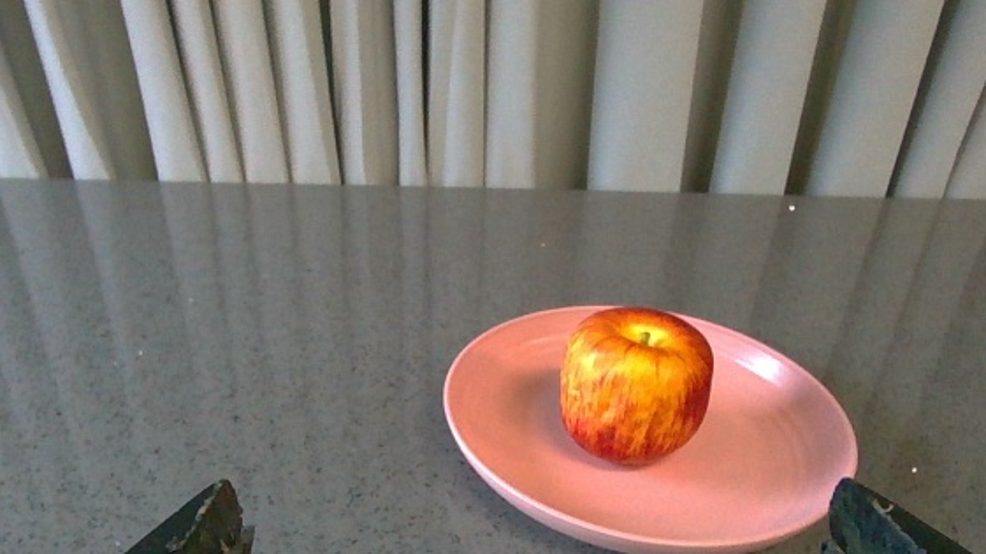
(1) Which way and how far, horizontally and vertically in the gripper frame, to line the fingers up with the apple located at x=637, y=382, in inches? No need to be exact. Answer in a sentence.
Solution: Aligning the claw with the apple located at x=637, y=382 in the end effector's frame takes 3 in to the right and 4 in down.
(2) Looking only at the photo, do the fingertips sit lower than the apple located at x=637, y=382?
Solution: Yes.
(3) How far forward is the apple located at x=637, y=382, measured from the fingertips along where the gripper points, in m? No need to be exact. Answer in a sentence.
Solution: Projected onto the approach axis, the distance from the fingertips to the apple located at x=637, y=382 comes to 0.17 m.
